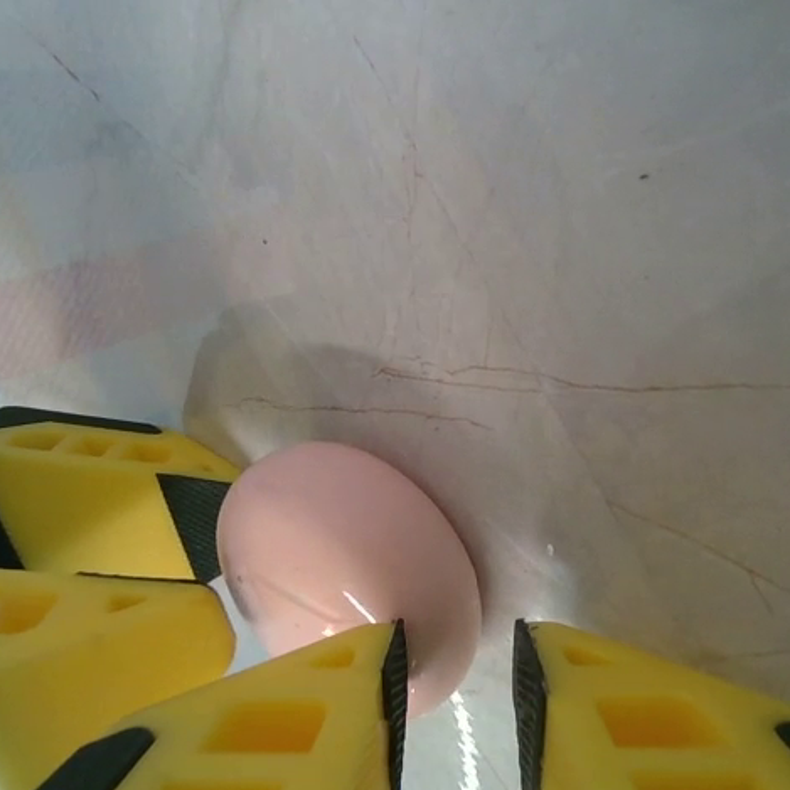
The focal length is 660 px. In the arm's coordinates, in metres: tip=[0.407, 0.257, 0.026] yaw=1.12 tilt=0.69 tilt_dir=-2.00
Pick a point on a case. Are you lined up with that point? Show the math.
Case: pixel (347, 565)
Where the gripper would land if lowered vertically: (477, 638)
Gap right in the image: about -0.016 m
Gap up in the image: about 0.011 m
Image right, in the arm's axes = (cos(yaw), sin(yaw)) = (cos(1.12), sin(1.12)) = (0.436, 0.900)
Image up, in the arm's axes = (-sin(yaw), cos(yaw)) = (-0.900, 0.436)
Move = gap right * image right + gap up * image up = -0.016 * (0.436, 0.900) + 0.011 * (-0.900, 0.436) = (-0.017, -0.010) m
Target = tip + move = (0.407, 0.257) + (-0.017, -0.010) = (0.390, 0.247) m
Distance to move = sqrt((-0.017)^2 + (-0.010)^2) = 0.01972 m
Lined up (within 0.02 m)? 0.01972 < 0.02, so yes
